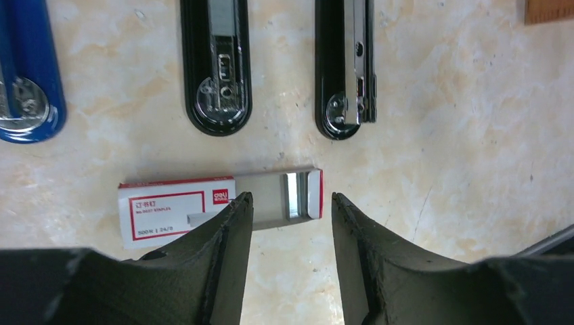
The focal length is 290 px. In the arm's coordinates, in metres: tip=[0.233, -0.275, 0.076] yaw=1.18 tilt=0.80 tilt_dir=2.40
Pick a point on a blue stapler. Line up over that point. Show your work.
Blue stapler: at (32, 104)
Spot straight below the gripper: (262, 178)
Error right in the image ≈ -0.124 m
Error up in the image ≈ 0.048 m
Image right, in the arm's axes = (cos(yaw), sin(yaw)) = (cos(1.18), sin(1.18)) = (0.381, 0.925)
Image up, in the arm's axes = (-sin(yaw), cos(yaw)) = (-0.925, 0.381)
Move = error right × image right + error up × image up = -0.124 × (0.381, 0.925) + 0.048 × (-0.925, 0.381) = (-0.092, -0.096) m
New position = tip + move = (0.233, -0.275) + (-0.092, -0.096) = (0.141, -0.371) m
Distance to move = √((-0.092)² + (-0.096)²) = 0.133 m
Lined up before moving (within 0.02 m)? 0.133 ≥ 0.02, so no
